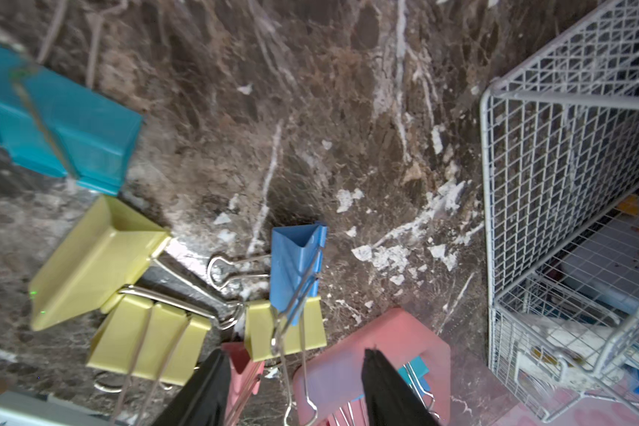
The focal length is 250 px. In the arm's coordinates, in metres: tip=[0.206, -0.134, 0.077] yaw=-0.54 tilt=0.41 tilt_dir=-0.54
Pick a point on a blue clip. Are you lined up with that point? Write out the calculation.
Blue clip: pixel (298, 243)
Spot straight below the gripper: (253, 265)
Gap right in the image ~ 0.019 m
Gap up in the image ~ 0.021 m
Image right, in the arm's axes = (cos(yaw), sin(yaw)) = (cos(-0.54), sin(-0.54)) = (0.858, -0.514)
Image up, in the arm's axes = (-sin(yaw), cos(yaw)) = (0.514, 0.858)
Move = gap right * image right + gap up * image up = 0.019 * (0.858, -0.514) + 0.021 * (0.514, 0.858) = (0.027, 0.008) m
New position = tip + move = (0.206, -0.134) + (0.027, 0.008) = (0.233, -0.126) m
Length of the move = sqrt(0.027**2 + 0.008**2) = 0.028 m
Lined up (within 0.02 m)? 0.028 >= 0.02, so no
